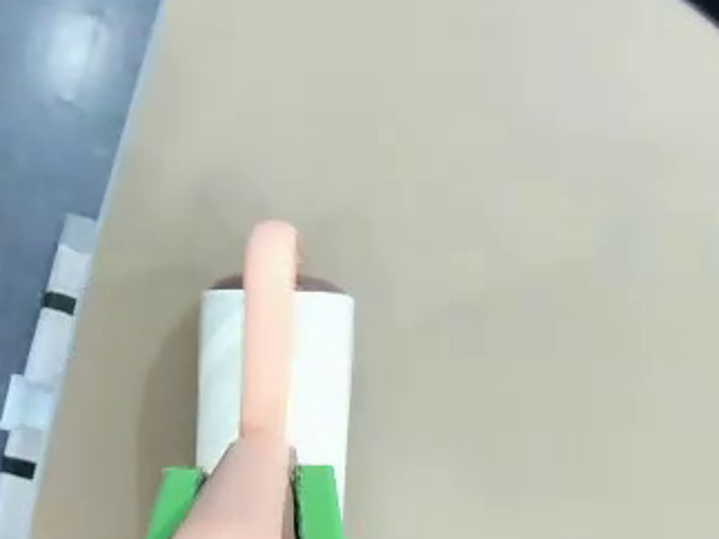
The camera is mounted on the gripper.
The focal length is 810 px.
[INFO] farther item, the point at (112, 230) vs the point at (608, 520): The point at (608, 520).
[INFO] direct distance the point at (150, 381)–the point at (624, 87): 254 millimetres.
[INFO] the point at (450, 424)-the point at (319, 326) closer to camera: The point at (319, 326).
[INFO] relative depth the point at (624, 87) wrt the point at (150, 381): 117 millimetres.
[INFO] the point at (548, 433) depth (from camera): 324 millimetres.
[INFO] line length the point at (608, 520) to the point at (548, 433): 59 millimetres.
